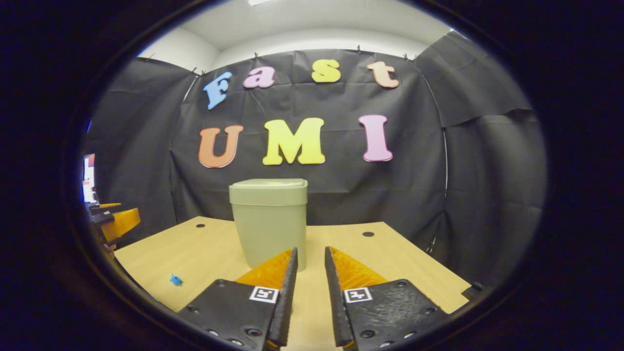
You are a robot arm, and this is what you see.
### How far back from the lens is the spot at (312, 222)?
853 mm

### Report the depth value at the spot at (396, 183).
786 mm

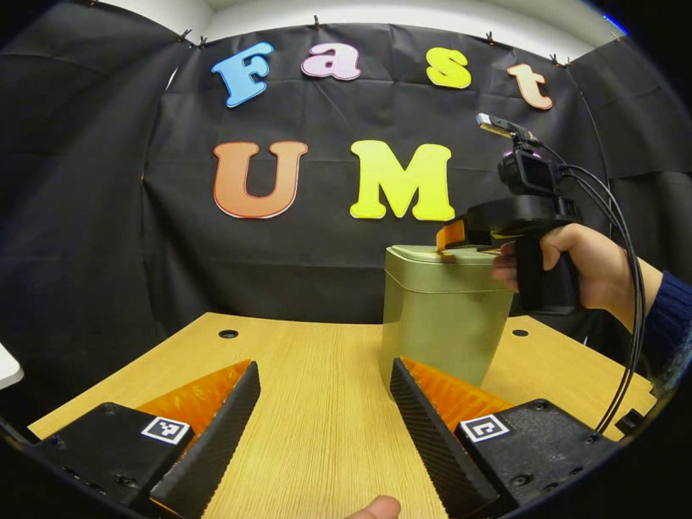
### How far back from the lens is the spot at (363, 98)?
750 mm

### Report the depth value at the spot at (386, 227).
784 mm

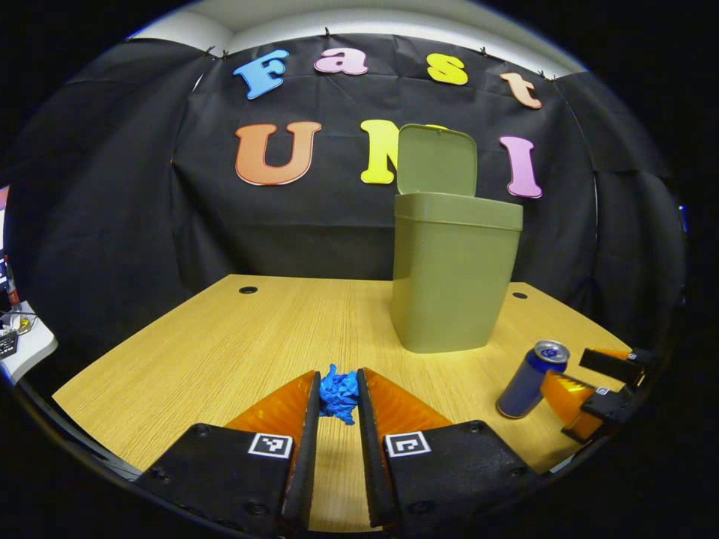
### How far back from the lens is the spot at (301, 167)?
669 mm

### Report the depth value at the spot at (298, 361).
303 mm

